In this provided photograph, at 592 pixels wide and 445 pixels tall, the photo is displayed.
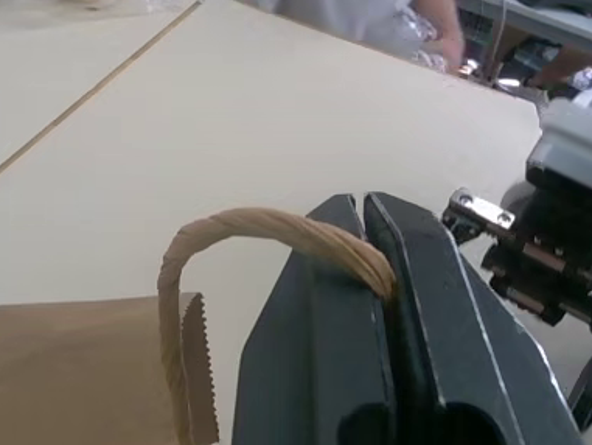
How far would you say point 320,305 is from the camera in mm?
66

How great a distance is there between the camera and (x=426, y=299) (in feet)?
0.218

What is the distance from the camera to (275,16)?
0.768 m

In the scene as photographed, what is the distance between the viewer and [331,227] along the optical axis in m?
0.072

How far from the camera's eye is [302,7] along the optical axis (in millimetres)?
842

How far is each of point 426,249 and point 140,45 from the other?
21.74 inches

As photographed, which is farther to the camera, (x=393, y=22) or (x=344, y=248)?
(x=393, y=22)

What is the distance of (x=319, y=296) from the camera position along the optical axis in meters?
0.067

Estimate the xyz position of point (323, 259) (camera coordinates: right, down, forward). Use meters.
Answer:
(0.003, 0.004, 0.071)

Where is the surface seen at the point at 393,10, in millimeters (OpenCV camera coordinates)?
(147, -320, 898)

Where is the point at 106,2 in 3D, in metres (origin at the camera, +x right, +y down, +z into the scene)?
(-0.196, -0.228, 0.614)

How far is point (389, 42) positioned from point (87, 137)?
1.970 ft

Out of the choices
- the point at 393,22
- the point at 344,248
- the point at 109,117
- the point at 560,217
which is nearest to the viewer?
the point at 344,248

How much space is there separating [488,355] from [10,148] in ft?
1.316

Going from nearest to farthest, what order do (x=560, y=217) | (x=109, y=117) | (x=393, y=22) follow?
(x=560, y=217) < (x=109, y=117) < (x=393, y=22)

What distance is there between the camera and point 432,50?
0.957m

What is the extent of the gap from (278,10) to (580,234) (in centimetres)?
67.4

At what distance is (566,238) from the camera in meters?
0.269

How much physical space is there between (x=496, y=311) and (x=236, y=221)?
0.032m

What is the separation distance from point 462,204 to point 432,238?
0.733 ft

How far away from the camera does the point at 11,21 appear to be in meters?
0.550

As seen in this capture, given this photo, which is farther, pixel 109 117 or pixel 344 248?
pixel 109 117
